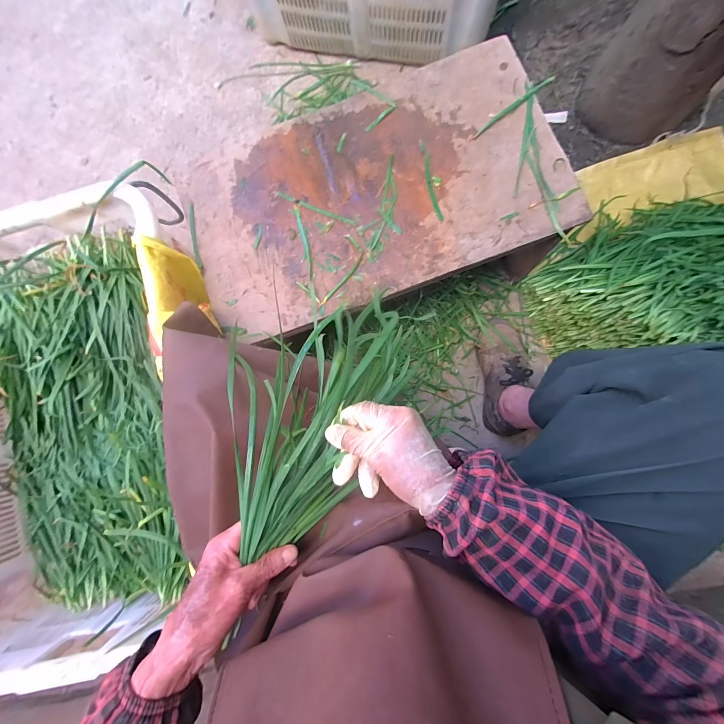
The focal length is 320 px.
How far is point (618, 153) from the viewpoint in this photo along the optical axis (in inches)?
30.55

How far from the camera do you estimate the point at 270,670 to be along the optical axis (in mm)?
219

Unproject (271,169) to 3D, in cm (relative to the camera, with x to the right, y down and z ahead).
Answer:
(-15.8, -33.6, 55.4)

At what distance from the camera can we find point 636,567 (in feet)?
0.854

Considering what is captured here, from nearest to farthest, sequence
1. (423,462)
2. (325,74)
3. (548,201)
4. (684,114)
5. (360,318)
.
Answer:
(423,462), (360,318), (548,201), (684,114), (325,74)

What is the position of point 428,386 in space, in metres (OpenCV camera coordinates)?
(0.158, 0.059, 0.758)

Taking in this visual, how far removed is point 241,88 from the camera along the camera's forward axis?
0.880 metres

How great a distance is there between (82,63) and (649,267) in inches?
62.11

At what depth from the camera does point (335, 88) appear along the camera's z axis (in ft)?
2.768

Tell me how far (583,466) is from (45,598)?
0.915 m

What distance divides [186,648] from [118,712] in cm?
5.8

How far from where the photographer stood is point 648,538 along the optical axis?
1.043 ft

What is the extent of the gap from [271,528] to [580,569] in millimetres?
267

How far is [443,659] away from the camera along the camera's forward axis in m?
0.187

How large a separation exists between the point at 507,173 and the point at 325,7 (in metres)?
0.639

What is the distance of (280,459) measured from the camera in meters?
0.323

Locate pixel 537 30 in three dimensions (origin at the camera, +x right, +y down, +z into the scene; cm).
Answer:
(45.9, -87.0, 83.1)

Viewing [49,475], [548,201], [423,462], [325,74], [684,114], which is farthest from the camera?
[325,74]

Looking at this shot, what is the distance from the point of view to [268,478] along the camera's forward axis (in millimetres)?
317

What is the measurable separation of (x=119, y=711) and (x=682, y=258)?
0.923m

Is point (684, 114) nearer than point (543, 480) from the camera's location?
No

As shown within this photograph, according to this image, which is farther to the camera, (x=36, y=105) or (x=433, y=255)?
(x=36, y=105)

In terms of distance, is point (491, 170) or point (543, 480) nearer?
point (543, 480)
